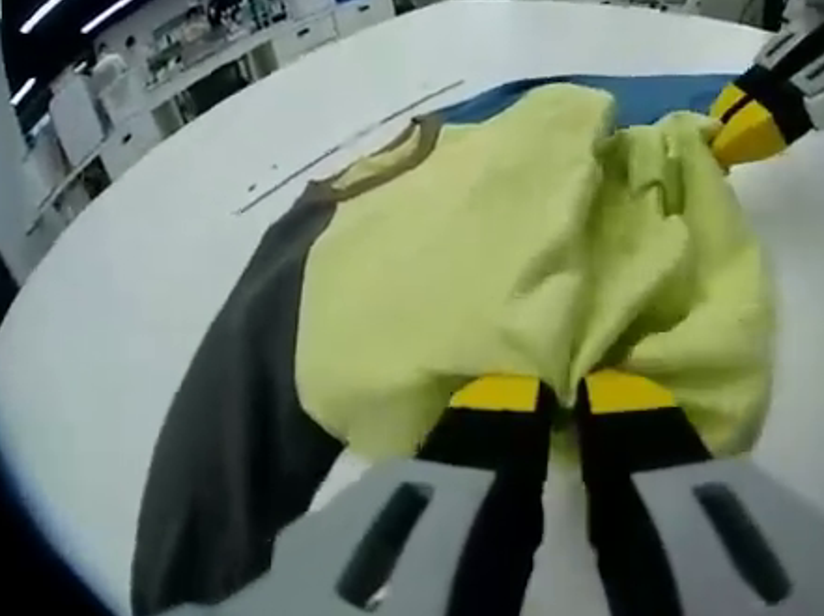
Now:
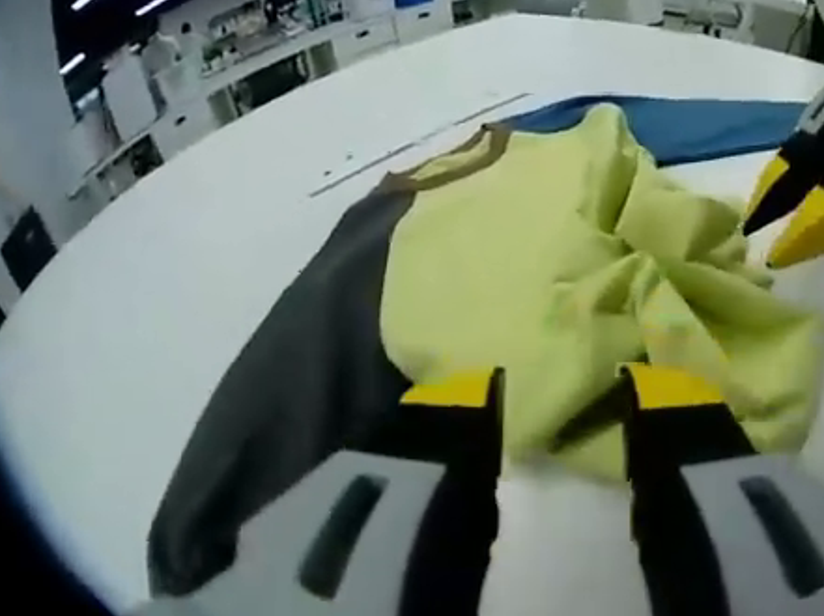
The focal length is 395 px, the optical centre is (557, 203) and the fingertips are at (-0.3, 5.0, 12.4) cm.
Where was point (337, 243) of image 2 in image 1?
[256, 270]
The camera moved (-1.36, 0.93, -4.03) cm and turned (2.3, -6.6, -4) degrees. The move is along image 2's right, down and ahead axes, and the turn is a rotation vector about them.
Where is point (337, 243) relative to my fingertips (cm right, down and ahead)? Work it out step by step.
Match in image 1: (256, 270)
Lens distortion: too large to triangulate
Depth by eye ~ 27.7 cm
Right of the camera ~ -17.4 cm
Down from the camera ~ 3.2 cm
Offset = (right, down, depth) - fingertips = (-17.4, 3.2, 27.7) - (-0.3, 5.0, 12.4) = (-17.1, -1.8, 15.3) cm
Is that point where the fingertips would close? no
